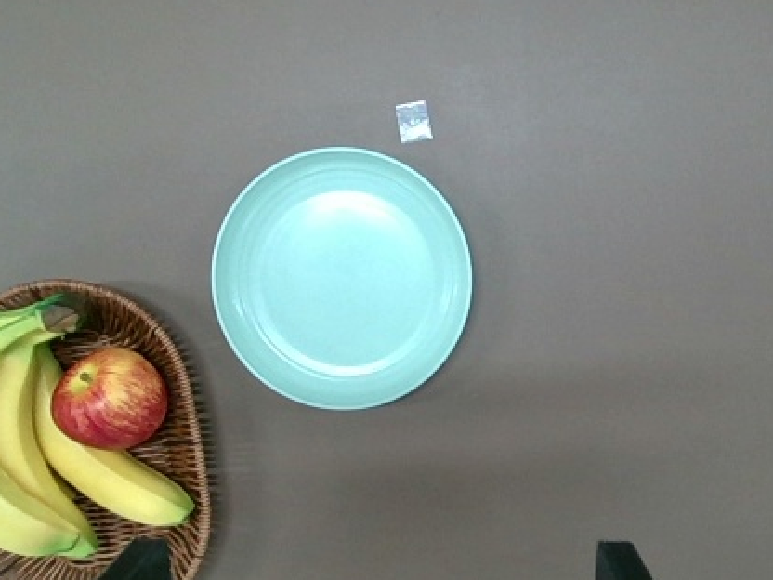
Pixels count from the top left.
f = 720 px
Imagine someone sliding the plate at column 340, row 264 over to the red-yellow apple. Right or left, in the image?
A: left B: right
A
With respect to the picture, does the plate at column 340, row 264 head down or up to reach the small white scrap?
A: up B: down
A
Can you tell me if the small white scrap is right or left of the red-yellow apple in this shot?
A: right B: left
A
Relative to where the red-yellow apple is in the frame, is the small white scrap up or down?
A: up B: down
A
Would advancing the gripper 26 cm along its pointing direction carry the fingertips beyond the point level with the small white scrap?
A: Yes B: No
B
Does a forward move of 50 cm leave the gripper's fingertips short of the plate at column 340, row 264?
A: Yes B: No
B
